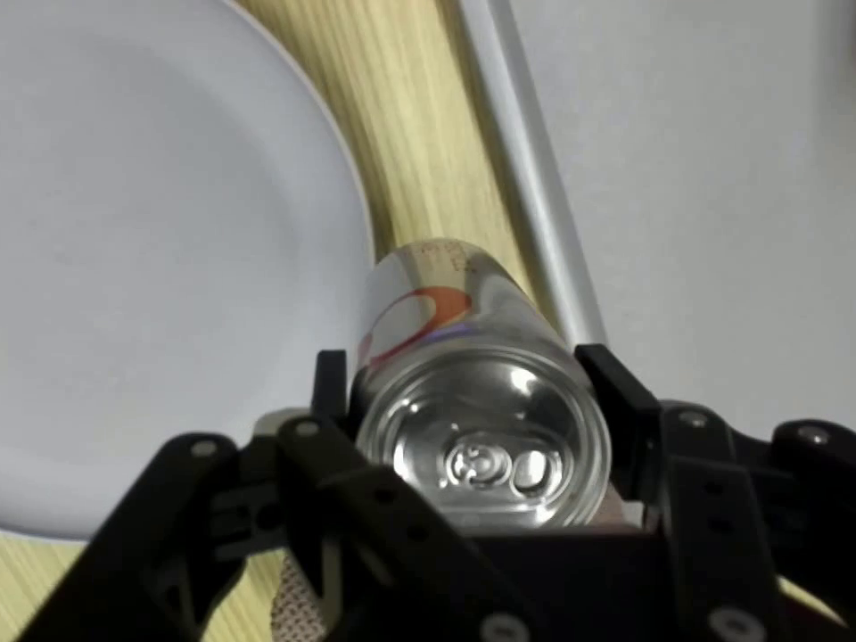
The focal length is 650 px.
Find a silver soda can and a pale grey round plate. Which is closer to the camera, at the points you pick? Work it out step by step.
Silver soda can: pixel (473, 398), depth ~ 13.9 cm
Pale grey round plate: pixel (69, 233), depth ~ 27.6 cm
Compare the depths: 13.9 < 27.6
Closer to the camera: silver soda can
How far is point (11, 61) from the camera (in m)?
0.25
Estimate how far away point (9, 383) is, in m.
0.30
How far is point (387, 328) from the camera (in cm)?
16.1
